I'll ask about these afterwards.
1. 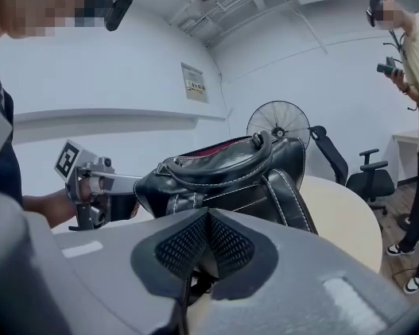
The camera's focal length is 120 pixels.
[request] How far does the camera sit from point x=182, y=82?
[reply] About 121 centimetres.
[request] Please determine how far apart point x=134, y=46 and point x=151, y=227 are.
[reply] About 158 centimetres.
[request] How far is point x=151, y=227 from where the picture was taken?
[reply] About 7 centimetres.
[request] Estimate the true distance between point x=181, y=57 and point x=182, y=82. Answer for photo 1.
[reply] About 44 centimetres.
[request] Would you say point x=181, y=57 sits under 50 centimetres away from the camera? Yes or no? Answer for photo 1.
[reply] No.
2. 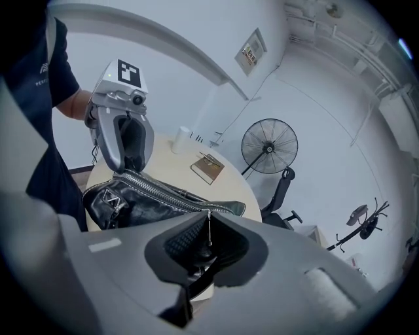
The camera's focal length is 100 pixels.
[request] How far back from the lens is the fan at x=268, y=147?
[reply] About 118 centimetres.
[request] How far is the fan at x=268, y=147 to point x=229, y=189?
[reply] About 93 centimetres.
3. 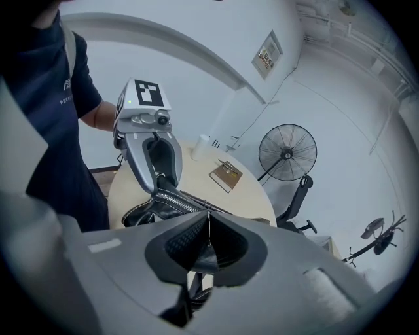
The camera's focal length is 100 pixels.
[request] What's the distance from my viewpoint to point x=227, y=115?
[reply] About 132 centimetres.
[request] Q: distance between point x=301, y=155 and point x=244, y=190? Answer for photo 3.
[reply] About 101 centimetres.
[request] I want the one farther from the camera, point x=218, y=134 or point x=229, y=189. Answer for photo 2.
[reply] Point x=218, y=134.
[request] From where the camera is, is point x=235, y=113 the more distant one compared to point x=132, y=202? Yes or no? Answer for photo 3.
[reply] Yes.
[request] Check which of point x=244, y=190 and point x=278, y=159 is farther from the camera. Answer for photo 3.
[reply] Point x=278, y=159.
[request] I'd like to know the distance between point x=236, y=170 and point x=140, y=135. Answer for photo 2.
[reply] About 82 centimetres.
